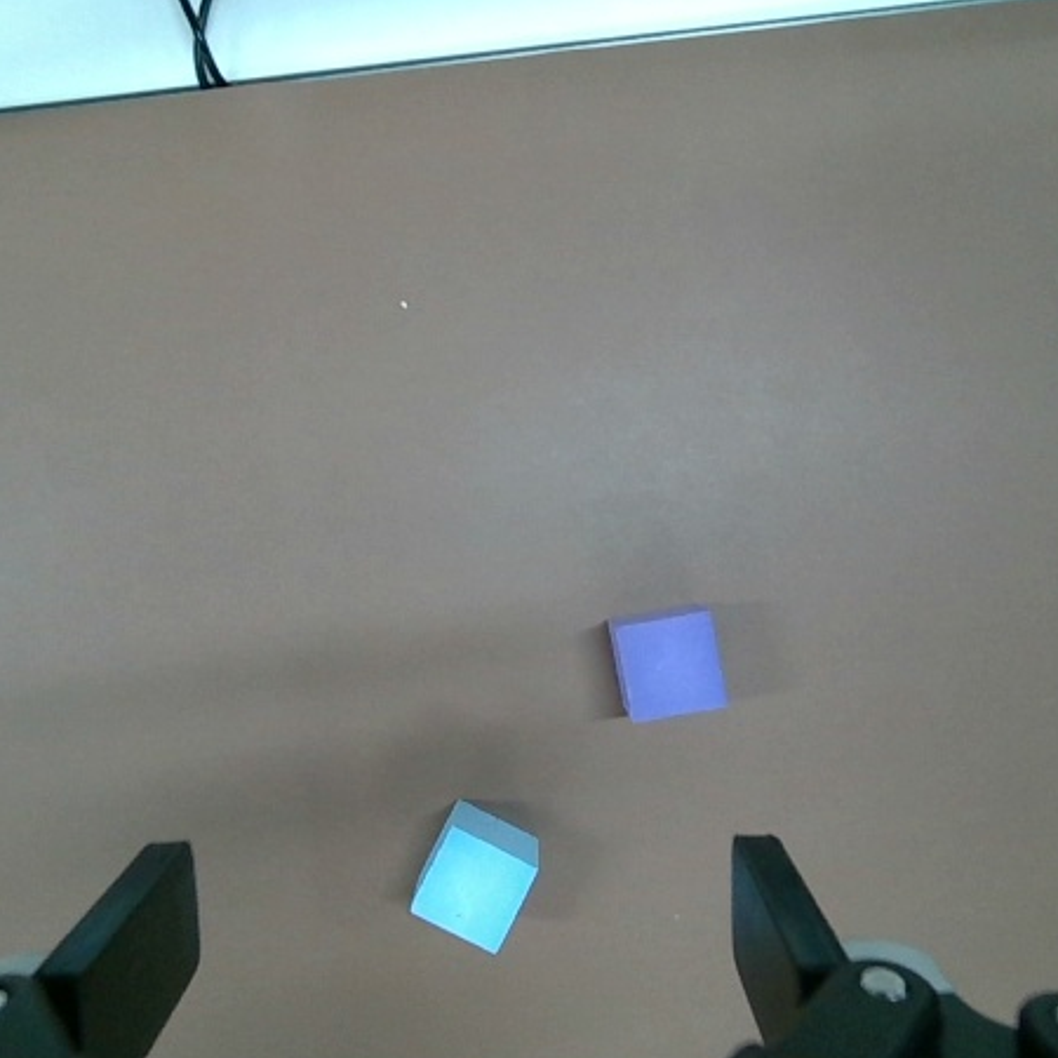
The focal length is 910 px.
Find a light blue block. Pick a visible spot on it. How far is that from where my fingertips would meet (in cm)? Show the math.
Where the fingertips would meet: at (465, 854), depth ≈ 16.4 cm
Light blue block: at (480, 871), depth ≈ 55.5 cm
Ahead = object depth - fingertip depth = 55.5 - 16.4 = 39.1 cm
Right of the fingertips ≈ -1.6 cm
Down from the fingertips ≈ 15.3 cm
Straight-line distance = sqrt(ahead^2 + right^2 + down^2) = sqrt(39.1^2 + (-1.6)^2 + 15.3^2) = 42.0 cm
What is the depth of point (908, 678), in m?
0.613
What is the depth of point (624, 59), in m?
0.620
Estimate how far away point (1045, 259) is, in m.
0.617
